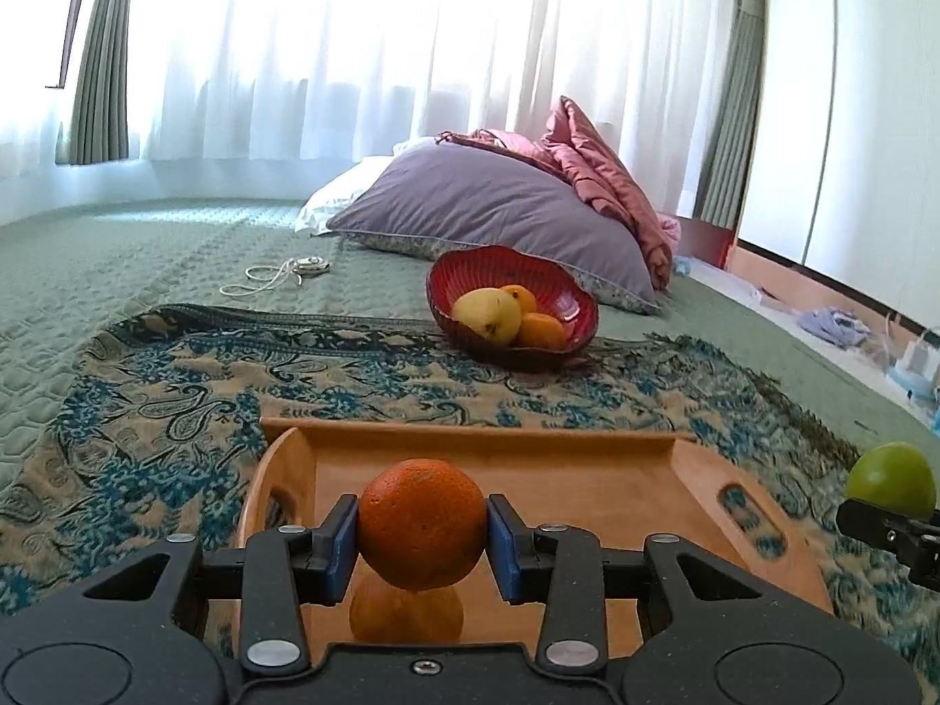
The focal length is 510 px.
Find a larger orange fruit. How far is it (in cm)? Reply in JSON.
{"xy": [421, 525], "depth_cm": 12.6}
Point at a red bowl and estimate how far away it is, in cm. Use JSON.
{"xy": [514, 314], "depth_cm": 57.1}
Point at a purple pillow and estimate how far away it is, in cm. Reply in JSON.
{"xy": [497, 212], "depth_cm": 96.2}
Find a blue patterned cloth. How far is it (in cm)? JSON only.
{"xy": [156, 390], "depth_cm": 41.1}
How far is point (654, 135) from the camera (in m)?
1.533
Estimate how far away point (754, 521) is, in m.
0.319
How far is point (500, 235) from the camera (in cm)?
94.9
